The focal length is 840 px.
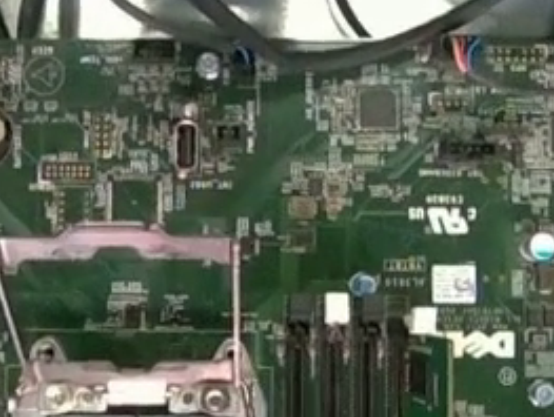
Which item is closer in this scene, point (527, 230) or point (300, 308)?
point (300, 308)

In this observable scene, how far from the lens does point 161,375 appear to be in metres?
0.24

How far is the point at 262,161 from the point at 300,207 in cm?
1.8

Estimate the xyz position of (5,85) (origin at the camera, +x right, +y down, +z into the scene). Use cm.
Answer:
(-8.3, -3.8, 25.3)

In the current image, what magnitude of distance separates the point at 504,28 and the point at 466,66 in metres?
0.04

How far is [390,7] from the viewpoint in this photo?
275mm

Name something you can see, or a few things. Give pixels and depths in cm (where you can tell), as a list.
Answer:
- cover (112, 239)
- board (498, 203): 25.8 cm

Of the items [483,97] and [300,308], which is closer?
[300,308]

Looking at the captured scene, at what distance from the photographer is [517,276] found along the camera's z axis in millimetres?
257

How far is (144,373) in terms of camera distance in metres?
0.24

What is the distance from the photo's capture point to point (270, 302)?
0.25 m

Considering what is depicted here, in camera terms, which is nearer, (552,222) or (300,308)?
(300,308)

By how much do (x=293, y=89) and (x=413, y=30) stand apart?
0.129 feet

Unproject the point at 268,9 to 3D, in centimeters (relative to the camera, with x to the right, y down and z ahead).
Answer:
(-0.3, -6.4, 27.3)

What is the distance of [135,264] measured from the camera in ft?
0.82

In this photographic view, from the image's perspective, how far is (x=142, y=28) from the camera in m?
0.27

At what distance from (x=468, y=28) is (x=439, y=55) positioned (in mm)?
20

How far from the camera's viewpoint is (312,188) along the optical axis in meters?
0.26
